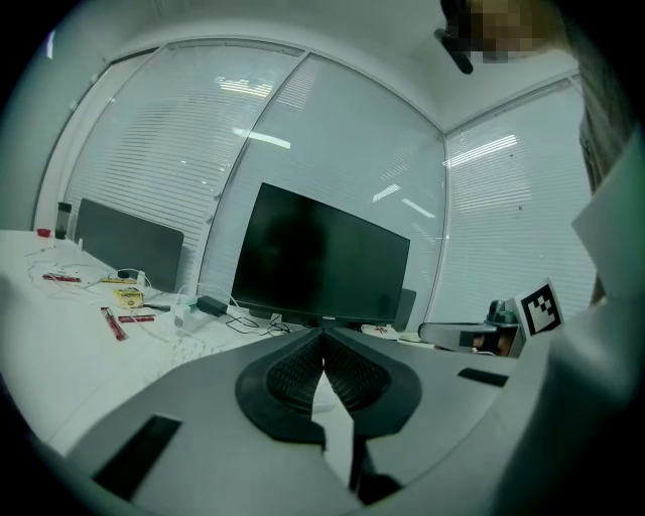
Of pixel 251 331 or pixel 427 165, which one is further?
pixel 427 165

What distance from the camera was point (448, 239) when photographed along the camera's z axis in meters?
0.858

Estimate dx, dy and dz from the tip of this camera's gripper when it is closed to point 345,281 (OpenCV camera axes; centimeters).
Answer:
(7.1, 3.1, 38.5)

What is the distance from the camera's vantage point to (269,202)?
0.410 metres

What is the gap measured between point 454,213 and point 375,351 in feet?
4.078

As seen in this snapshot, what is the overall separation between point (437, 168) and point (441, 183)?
12.0 centimetres

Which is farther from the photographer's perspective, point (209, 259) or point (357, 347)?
point (209, 259)

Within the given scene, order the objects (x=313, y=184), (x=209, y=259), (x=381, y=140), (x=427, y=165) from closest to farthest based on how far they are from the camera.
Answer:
(x=209, y=259)
(x=313, y=184)
(x=381, y=140)
(x=427, y=165)

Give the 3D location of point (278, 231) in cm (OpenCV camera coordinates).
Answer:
(-12.1, -7.1, 42.1)

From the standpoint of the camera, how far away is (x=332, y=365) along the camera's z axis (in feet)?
0.304

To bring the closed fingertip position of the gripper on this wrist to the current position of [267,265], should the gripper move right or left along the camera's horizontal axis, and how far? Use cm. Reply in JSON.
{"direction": "left", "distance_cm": 15.8}

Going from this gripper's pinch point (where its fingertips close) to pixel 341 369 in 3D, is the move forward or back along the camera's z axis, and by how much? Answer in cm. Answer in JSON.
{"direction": "back", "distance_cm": 2.7}

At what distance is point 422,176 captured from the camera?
0.819 metres

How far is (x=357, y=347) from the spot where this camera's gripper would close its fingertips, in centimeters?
3.6

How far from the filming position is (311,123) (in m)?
0.597

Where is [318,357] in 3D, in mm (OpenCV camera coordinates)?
(-2, 71, 96)

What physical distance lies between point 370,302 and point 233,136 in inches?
34.47

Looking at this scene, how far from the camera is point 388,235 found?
1.824 feet

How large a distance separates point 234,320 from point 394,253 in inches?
25.30

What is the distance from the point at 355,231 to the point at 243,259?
1.178ft

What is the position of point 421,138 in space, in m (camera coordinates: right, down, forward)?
(0.737, -0.866, 0.832)

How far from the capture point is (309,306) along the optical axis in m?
0.457

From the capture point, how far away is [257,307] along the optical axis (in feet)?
1.329

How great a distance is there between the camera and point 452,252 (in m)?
0.825

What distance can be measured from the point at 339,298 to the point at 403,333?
578 mm

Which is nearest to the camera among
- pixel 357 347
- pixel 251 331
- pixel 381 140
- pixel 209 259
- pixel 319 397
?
pixel 357 347

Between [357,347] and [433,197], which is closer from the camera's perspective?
[357,347]
